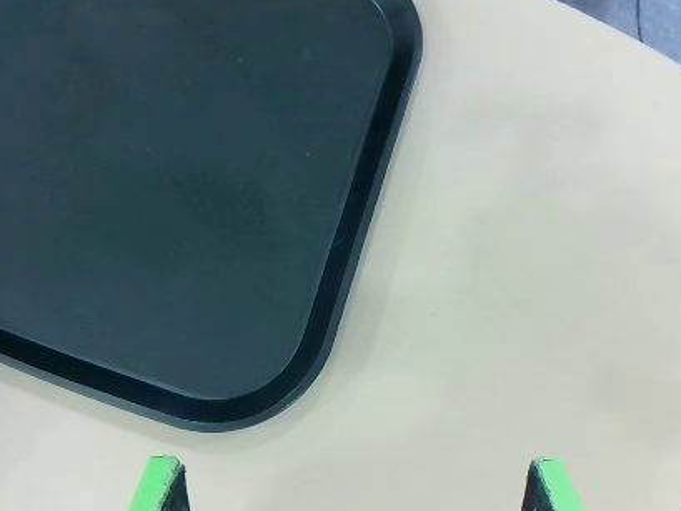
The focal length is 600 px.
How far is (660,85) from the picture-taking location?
342mm

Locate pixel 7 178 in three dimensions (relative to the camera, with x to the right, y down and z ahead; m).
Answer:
(-0.176, -0.043, 0.285)

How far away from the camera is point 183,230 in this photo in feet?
0.956

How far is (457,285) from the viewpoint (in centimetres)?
30.7

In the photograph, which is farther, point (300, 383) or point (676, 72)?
point (676, 72)

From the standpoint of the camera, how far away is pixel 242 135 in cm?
30.2

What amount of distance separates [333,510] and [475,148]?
0.669ft

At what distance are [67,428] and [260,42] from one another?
0.737ft

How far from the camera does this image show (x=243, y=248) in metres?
0.294

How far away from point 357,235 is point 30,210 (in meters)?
0.169

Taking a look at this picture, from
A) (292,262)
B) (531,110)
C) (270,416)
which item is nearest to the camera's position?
(270,416)

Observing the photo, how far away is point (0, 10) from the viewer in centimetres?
29.8

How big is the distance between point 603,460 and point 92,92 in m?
0.346

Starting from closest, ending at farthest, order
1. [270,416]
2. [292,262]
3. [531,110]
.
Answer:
[270,416] < [292,262] < [531,110]

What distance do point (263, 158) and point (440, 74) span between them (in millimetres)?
109

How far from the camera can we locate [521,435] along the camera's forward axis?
0.983 ft

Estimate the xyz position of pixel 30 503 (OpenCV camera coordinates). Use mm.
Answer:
(-161, 125, 263)

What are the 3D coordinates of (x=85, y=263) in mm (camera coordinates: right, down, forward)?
(-127, 3, 283)

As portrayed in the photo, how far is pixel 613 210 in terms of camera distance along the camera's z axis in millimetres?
324

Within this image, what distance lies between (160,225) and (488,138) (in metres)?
0.180

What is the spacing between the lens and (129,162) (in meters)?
0.293

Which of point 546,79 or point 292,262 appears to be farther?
point 546,79
